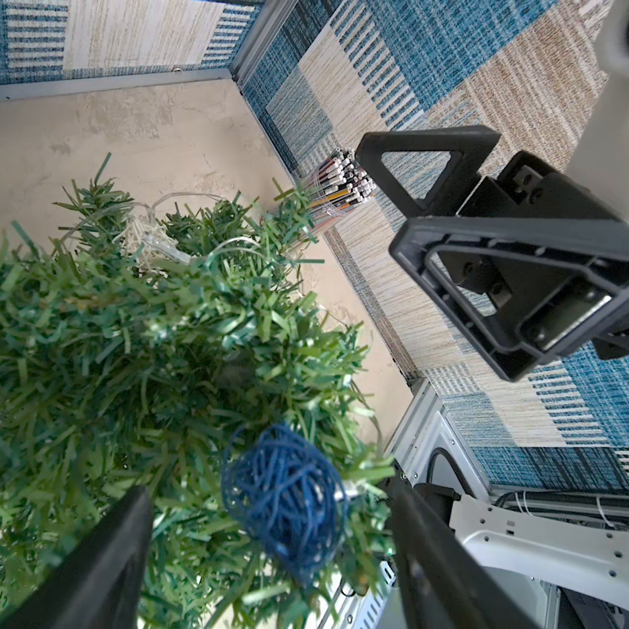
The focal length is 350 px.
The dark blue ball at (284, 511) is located 0.6 cm from the end effector's fingertips.
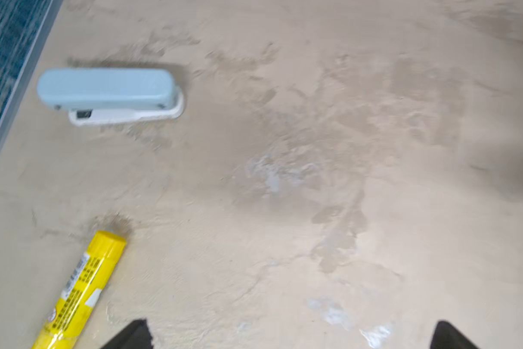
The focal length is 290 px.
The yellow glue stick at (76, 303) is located 21.4 cm from the end effector's fingertips.
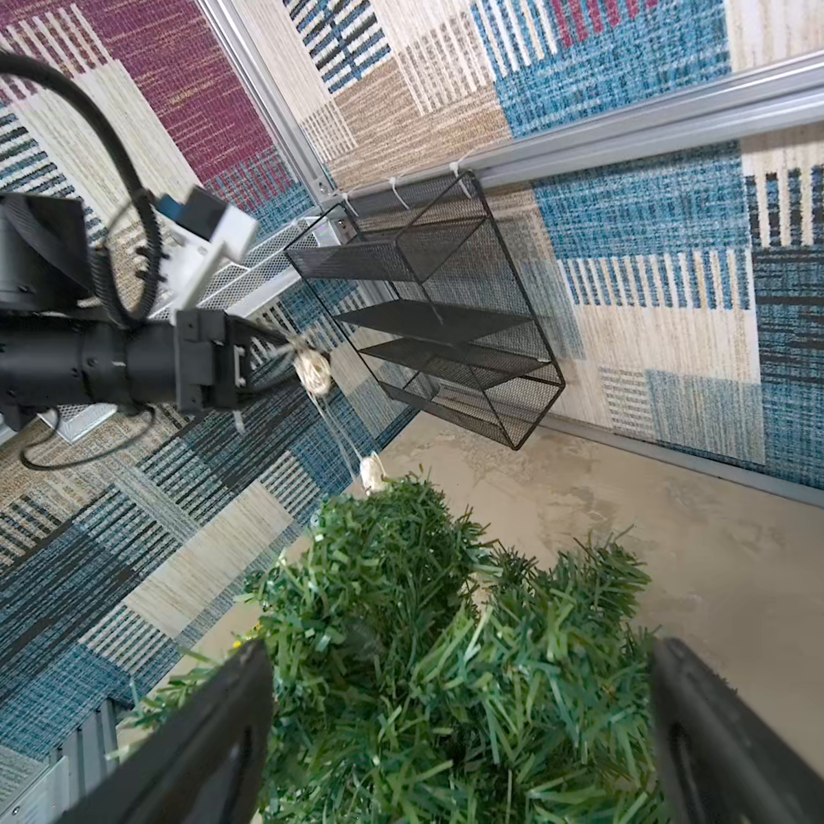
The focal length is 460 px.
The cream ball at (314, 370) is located 29.9 cm from the end effector's fingertips.
